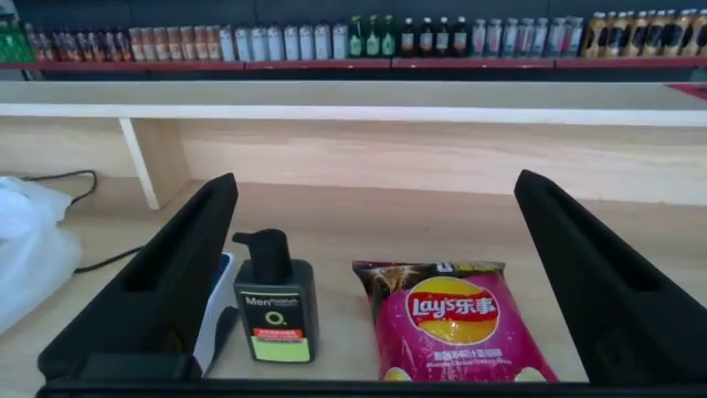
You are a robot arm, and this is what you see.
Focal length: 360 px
How far are point (x=75, y=250) and point (x=645, y=179) from each other? Give it in cm. Number only. Answer: 70.8
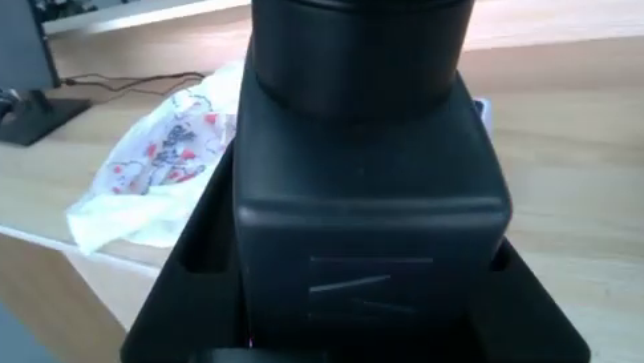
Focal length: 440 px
How far are point (x=409, y=111) and point (x=636, y=75) from each other? Give it in cm. Number only. Answer: 54.2
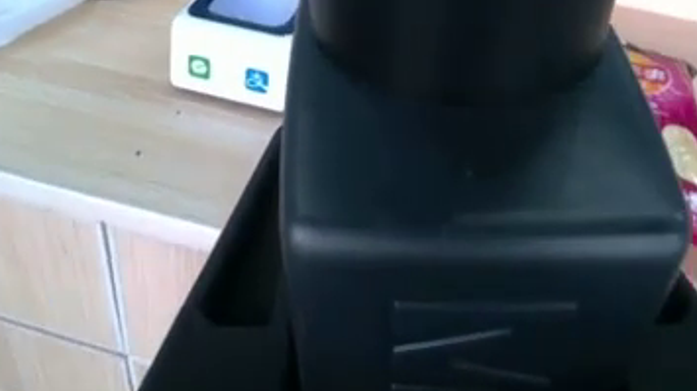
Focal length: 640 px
How far are point (x=521, y=42) and point (x=101, y=75) from each other? Give it in cm. Number only. Answer: 44.9
